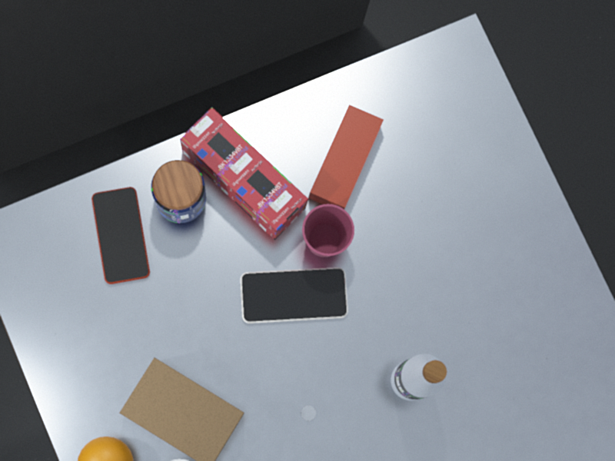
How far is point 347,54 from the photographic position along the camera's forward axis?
2.679 m

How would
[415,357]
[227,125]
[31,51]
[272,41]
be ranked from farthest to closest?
[272,41], [31,51], [227,125], [415,357]

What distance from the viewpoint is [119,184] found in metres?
1.815

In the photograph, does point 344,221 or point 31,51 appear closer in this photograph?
point 344,221

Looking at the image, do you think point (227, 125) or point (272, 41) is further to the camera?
point (272, 41)

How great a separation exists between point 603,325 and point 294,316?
18.68 inches

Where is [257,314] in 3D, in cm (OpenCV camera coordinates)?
(-7.6, 12.7, 178.3)

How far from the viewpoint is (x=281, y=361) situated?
1.781m

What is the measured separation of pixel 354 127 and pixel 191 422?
1.660ft

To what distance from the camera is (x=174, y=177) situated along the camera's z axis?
5.625ft

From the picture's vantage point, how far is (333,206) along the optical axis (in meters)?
1.739

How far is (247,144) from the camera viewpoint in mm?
1757

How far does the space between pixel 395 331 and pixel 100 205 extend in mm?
487

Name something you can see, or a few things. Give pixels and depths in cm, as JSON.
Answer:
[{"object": "cup", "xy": [327, 230], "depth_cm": 181.7}, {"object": "jar", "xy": [178, 191], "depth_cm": 171.1}]

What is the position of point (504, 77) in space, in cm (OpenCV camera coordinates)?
(31.3, -24.3, 188.1)

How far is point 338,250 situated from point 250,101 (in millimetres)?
963

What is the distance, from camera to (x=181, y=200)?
67.28 inches

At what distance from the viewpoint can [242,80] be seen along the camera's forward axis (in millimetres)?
2654
